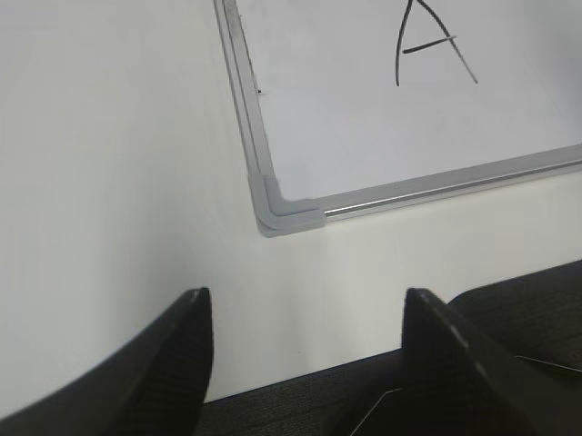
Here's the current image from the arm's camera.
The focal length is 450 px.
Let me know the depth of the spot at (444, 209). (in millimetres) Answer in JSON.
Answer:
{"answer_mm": 319}
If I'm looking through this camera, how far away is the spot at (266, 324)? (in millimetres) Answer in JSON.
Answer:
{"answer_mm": 294}
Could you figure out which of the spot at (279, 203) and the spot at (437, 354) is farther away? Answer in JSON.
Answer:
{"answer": "spot at (279, 203)"}
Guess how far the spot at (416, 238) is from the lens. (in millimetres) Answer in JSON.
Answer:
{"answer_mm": 313}
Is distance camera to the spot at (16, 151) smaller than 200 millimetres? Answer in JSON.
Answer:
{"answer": false}
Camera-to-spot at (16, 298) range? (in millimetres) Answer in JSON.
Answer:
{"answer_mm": 302}
